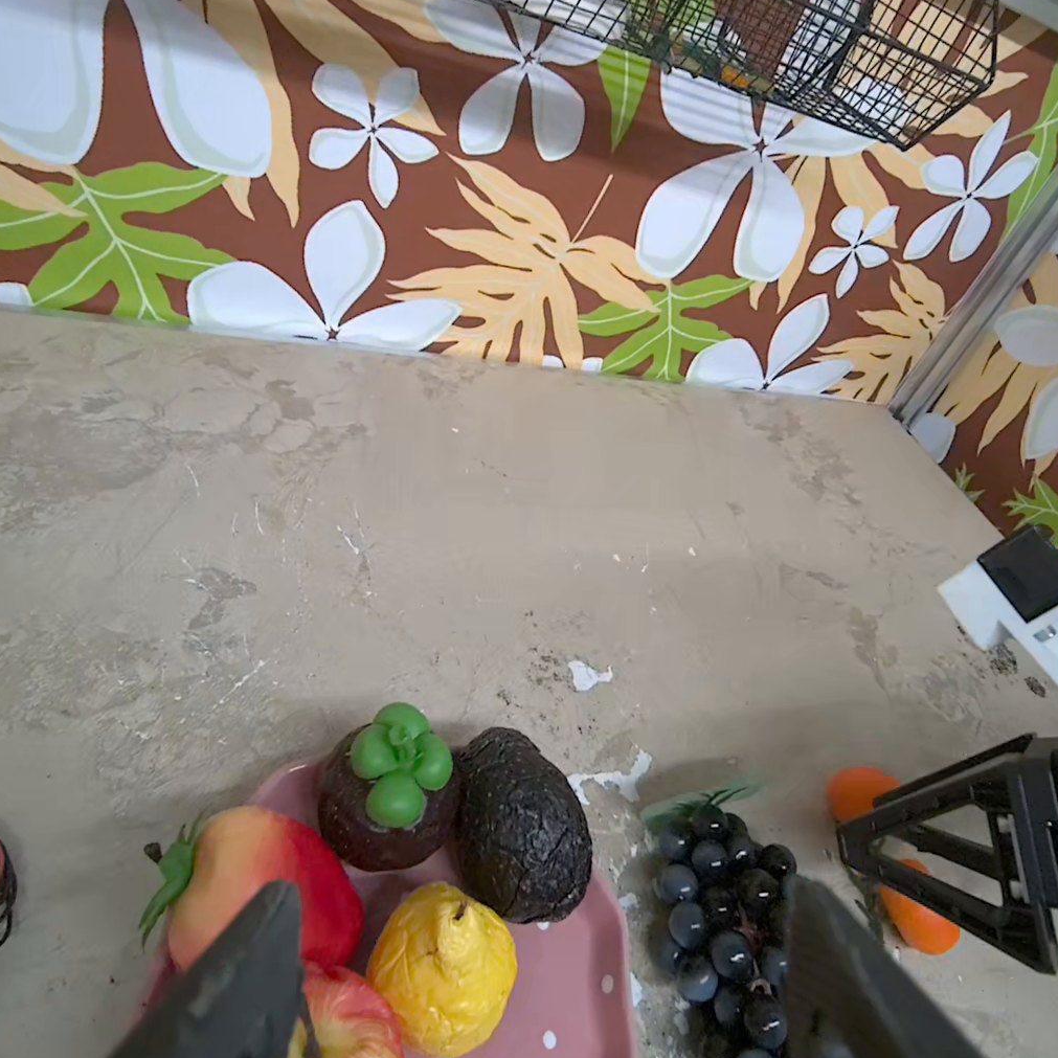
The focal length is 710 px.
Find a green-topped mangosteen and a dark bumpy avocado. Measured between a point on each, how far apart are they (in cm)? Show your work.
Green-topped mangosteen: at (384, 780), depth ≈ 28.7 cm
Dark bumpy avocado: at (523, 832), depth ≈ 29.5 cm
Gap across the image ≈ 6.1 cm
Depth gap = 29.5 − 28.7 = 0.8 cm
Straight-line distance = √(gap across the image² + depth gap²) = √(6.1² + 0.8²) = 6.2 cm
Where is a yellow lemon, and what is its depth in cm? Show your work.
Location: (440, 971)
Edges: (381, 933), (503, 1012)
Size in the image = √((503 − 381)² + (1012 − 933)²) = 145 px
Real size ≈ 5.3 cm
Depth = focal length × real size ÷ size in the image = 710 × 5.3 ÷ 145 = 26.0 cm
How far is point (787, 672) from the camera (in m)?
0.50
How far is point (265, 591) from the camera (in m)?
0.41
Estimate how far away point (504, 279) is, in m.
0.65
